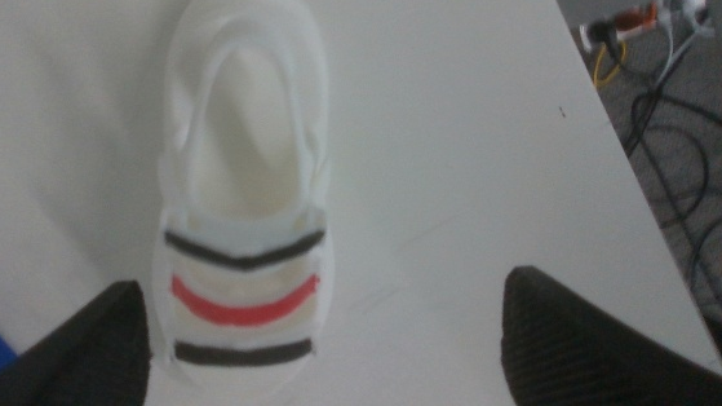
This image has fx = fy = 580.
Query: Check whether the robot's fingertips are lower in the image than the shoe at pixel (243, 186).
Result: Yes.
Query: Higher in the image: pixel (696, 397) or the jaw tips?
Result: The jaw tips.
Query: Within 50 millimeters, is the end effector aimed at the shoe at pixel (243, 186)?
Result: Yes.
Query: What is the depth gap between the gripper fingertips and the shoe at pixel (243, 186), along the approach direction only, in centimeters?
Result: Approximately 7.0 centimeters.
